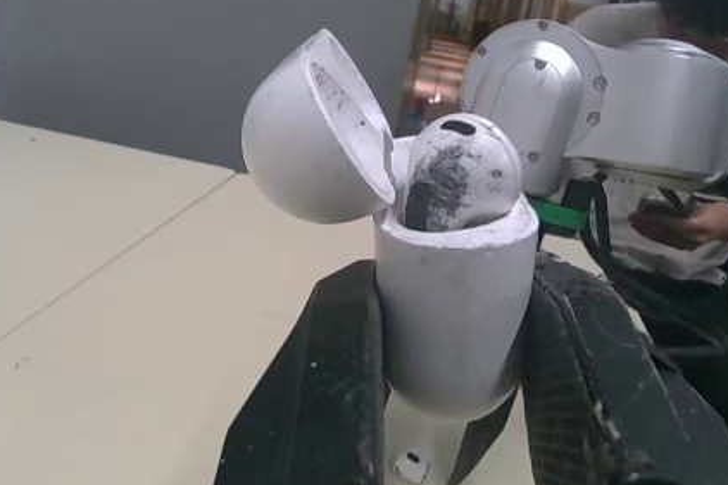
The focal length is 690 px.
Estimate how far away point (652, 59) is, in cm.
26.3
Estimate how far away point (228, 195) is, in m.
0.58
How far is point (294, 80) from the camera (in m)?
0.08
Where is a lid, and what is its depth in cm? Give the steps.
Position in the image: (314, 137)
Edges: (271, 73), (365, 214)
Apparent size = √((365 - 271)² + (214 - 73)²) = 169 px
Actual size ≈ 1.9 cm
Depth = focal length · actual size / apparent size = 690 · 1.9 / 169 = 7.8 cm
